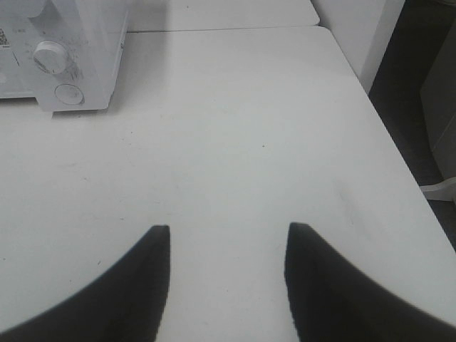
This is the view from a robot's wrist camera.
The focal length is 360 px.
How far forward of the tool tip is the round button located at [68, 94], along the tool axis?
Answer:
Estimated 15.3 inches.
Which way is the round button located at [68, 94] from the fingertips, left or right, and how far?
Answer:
For the round button located at [68, 94]: 8.2 inches to the left.
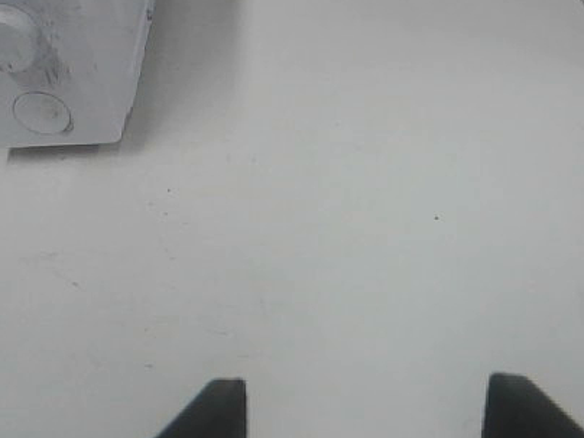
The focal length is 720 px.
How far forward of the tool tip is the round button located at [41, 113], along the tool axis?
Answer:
Estimated 15.4 inches.
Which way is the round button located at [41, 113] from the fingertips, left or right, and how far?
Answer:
For the round button located at [41, 113]: 8.2 inches to the left.
